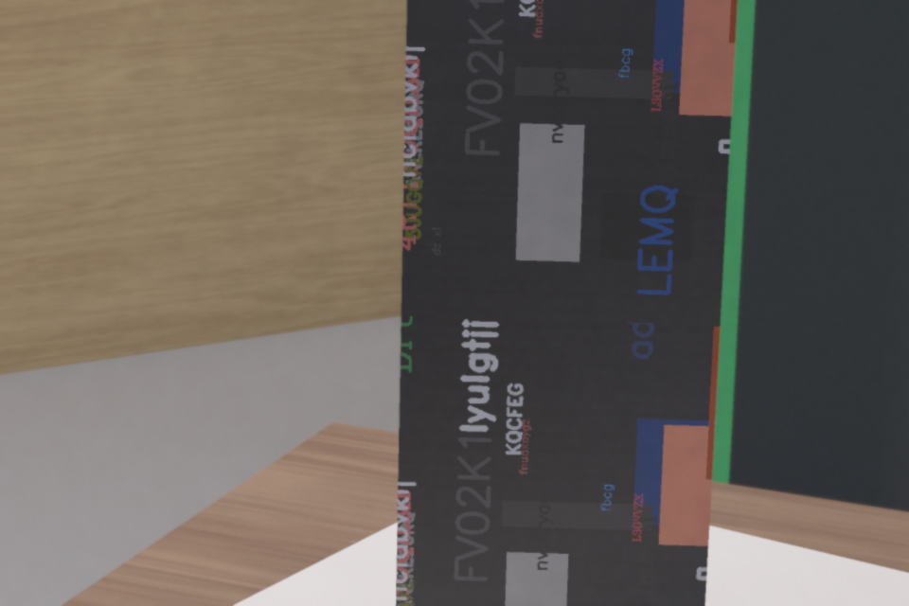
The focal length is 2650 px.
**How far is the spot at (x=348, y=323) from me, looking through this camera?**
360 cm.

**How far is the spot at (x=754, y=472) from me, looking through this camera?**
272 cm.

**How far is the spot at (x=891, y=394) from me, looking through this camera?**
265 cm.

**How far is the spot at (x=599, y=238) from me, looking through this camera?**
57 cm.

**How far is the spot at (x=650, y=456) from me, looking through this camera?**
58 cm.

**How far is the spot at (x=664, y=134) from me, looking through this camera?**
56 cm.

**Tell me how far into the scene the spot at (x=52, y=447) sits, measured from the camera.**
308 cm.

